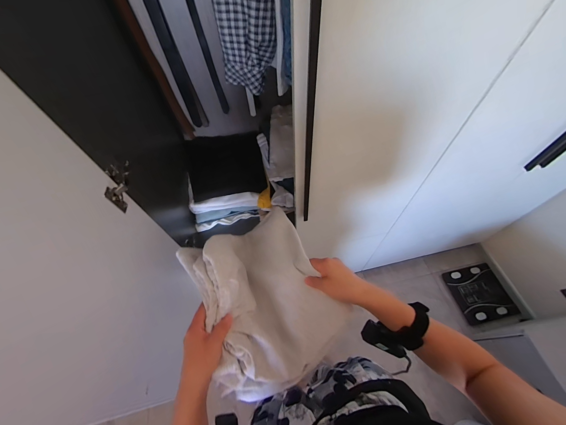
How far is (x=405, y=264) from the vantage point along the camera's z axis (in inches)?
52.10

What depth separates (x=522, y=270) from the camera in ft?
3.349

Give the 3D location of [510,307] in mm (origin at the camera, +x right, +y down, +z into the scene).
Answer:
(987, 412, 1058)

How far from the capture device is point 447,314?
3.651ft

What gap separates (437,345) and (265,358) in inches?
10.11

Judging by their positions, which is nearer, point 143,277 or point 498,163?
point 143,277

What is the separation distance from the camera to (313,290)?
0.427 metres

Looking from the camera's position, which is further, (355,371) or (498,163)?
(498,163)

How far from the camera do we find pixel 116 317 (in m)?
0.417

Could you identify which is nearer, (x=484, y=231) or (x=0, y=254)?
(x=0, y=254)

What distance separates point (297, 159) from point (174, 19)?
1.832 feet

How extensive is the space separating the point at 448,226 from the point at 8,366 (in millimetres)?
1387

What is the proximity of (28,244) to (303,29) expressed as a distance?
1.477 ft

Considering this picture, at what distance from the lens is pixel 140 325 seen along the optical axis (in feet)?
1.475

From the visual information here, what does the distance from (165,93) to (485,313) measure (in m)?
1.571

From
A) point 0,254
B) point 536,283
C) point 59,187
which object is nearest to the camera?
point 0,254

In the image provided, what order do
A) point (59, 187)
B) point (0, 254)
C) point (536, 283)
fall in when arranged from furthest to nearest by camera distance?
point (536, 283) > point (59, 187) > point (0, 254)

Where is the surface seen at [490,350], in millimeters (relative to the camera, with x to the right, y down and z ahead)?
(691, 459, 811)

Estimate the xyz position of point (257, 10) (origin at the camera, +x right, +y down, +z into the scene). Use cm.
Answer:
(-3.8, -29.5, 35.8)

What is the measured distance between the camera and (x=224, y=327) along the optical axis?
398 millimetres

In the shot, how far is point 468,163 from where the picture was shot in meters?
0.913

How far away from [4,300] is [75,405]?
158 millimetres

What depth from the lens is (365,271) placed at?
4.186 feet
